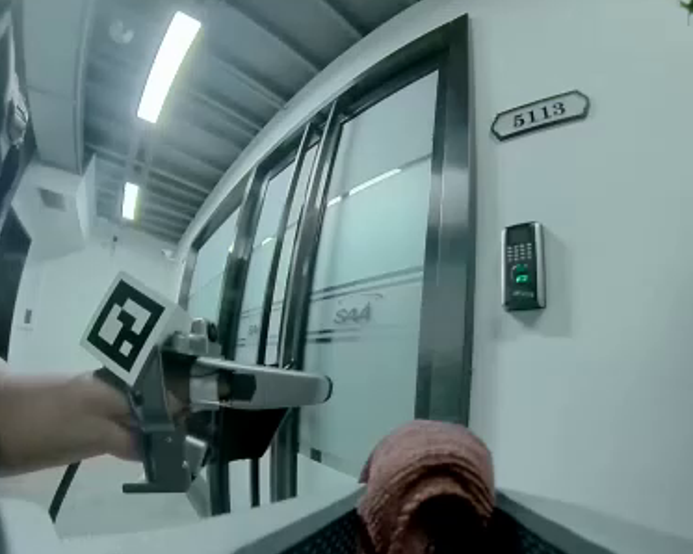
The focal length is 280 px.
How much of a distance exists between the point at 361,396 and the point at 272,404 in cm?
69.5

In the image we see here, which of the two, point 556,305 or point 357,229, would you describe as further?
point 357,229

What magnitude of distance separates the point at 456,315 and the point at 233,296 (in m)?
1.67

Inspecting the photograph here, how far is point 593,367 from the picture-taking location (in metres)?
0.34

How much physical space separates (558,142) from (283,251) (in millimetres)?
1194

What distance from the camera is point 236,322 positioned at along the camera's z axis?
181.4 cm

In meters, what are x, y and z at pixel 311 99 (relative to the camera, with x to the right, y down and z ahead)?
(-0.304, -1.285, 2.034)

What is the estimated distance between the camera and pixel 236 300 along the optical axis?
1.89 meters

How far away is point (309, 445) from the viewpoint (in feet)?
3.16

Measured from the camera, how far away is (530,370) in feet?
1.41

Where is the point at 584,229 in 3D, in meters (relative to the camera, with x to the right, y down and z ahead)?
(0.454, -0.121, 0.437)

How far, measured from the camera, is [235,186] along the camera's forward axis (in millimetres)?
2732

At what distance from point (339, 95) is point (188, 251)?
3143mm

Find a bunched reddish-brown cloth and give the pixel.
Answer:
[413, 541]

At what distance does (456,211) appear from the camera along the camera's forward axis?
26.14 inches

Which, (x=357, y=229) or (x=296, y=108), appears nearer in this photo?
(x=357, y=229)

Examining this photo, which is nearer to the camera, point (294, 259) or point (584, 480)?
point (584, 480)

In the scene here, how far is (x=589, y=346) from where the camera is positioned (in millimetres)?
360
